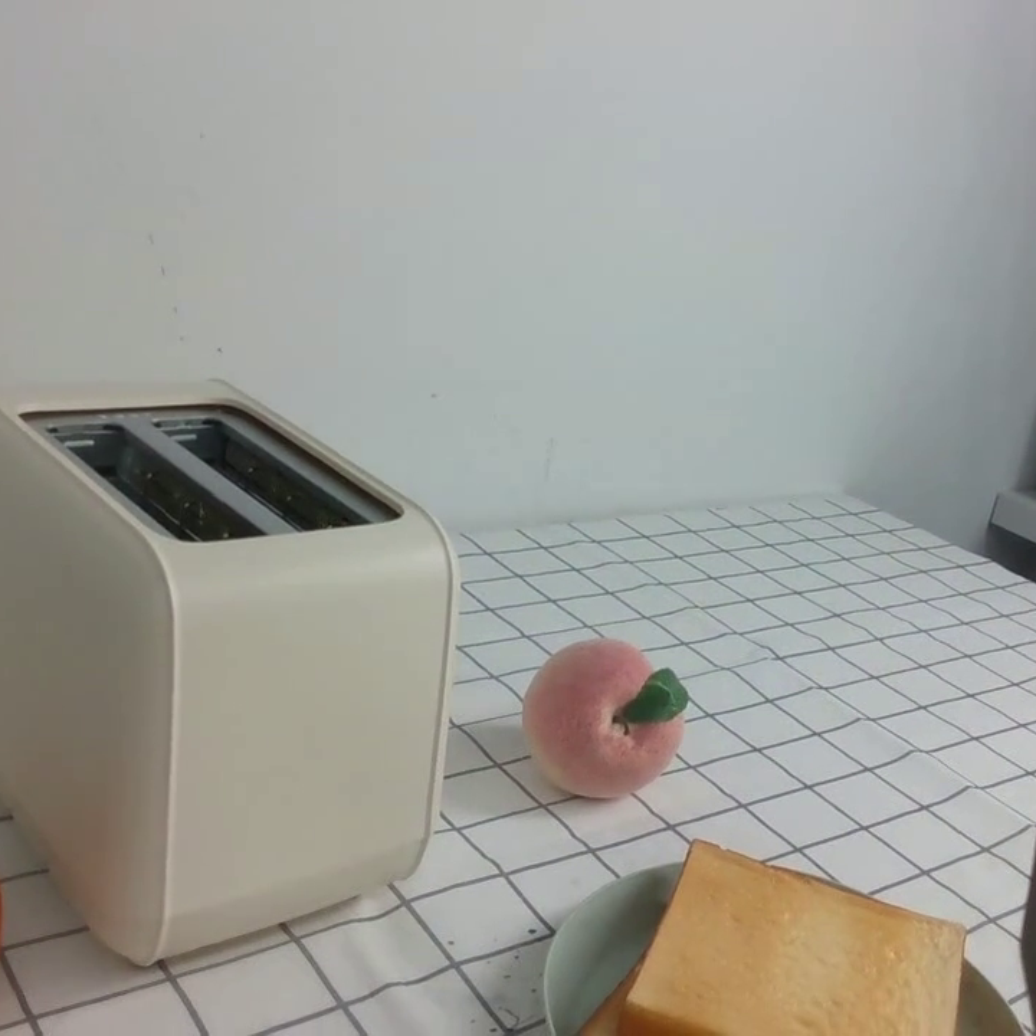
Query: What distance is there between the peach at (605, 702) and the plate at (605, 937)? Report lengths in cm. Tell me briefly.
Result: The Euclidean distance from the peach at (605, 702) to the plate at (605, 937) measures 12.6 centimetres.
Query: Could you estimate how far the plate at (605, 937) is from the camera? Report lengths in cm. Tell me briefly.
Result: Relative to the camera, the plate at (605, 937) sits at a depth of 51.4 centimetres.
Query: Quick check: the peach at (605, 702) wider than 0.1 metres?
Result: No.
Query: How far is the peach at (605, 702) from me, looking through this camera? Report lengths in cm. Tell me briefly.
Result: In camera coordinates, the peach at (605, 702) has a depth of 61.1 centimetres.
